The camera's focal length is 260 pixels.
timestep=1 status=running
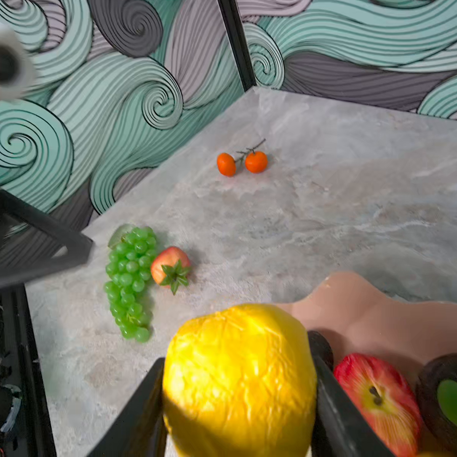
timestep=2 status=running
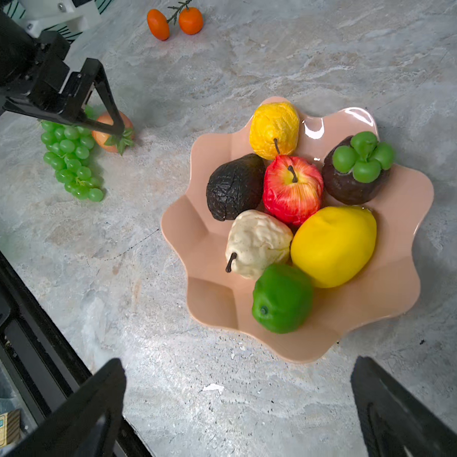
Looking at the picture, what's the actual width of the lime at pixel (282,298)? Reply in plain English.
5.0 cm, roughly.
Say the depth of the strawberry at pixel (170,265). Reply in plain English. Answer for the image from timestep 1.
It's 36.7 cm away.
